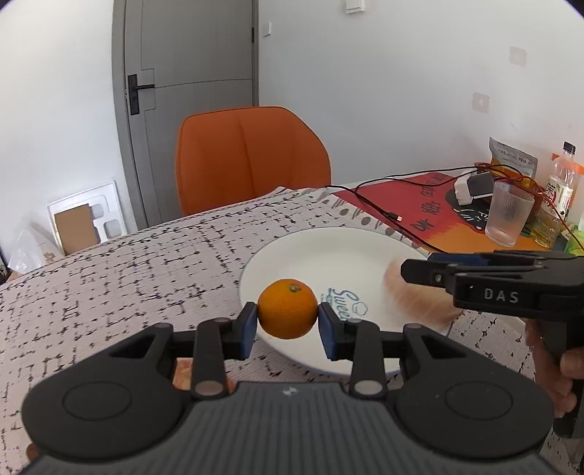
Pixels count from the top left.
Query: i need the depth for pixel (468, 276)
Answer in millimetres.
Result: 125 mm
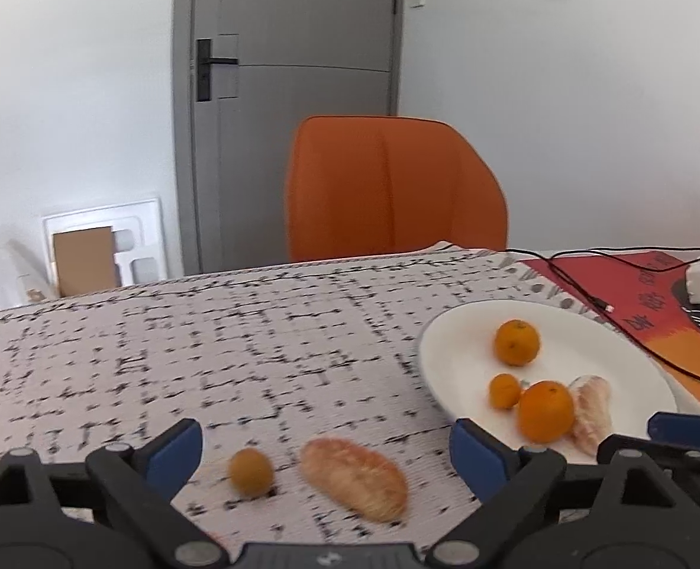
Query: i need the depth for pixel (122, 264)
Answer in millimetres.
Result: 1515 mm
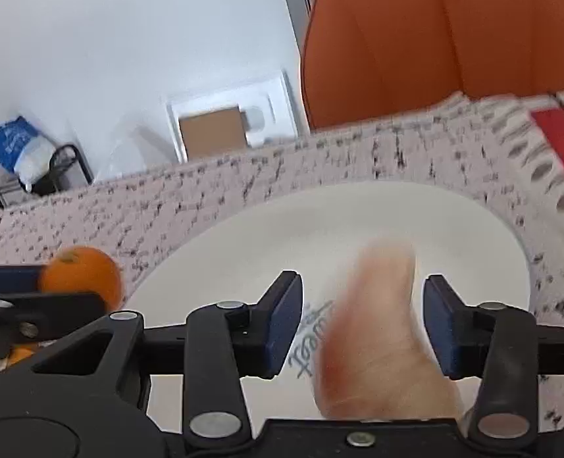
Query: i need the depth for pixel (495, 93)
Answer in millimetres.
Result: 682 mm
